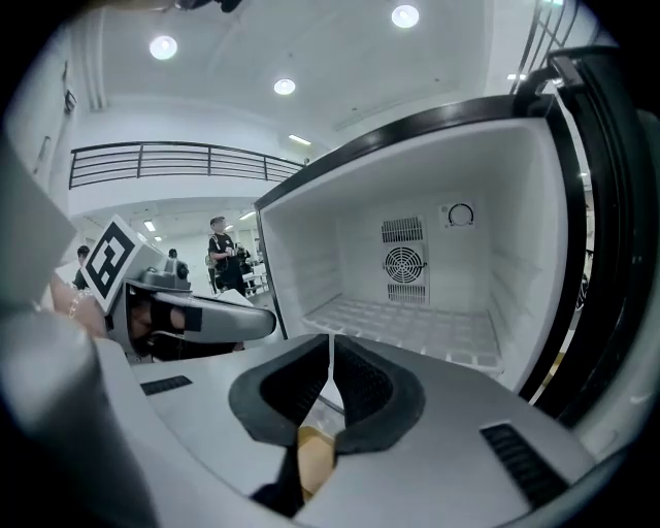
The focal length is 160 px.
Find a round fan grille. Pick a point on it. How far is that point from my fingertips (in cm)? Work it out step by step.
Where the fingertips would meet: pixel (320, 334), depth ~ 10.7 cm
Round fan grille: pixel (404, 264), depth ~ 31.5 cm
Forward = object depth - fingertip depth = 31.5 - 10.7 = 20.8 cm
Right of the fingertips ~ 16.5 cm
Down from the fingertips ~ -4.6 cm
Distance = sqrt(forward**2 + right**2 + down**2) = sqrt(20.8**2 + 16.5**2 + (-4.6)**2) = 26.9 cm
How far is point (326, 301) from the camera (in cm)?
39.7
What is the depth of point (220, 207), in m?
3.50
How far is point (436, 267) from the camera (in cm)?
28.5
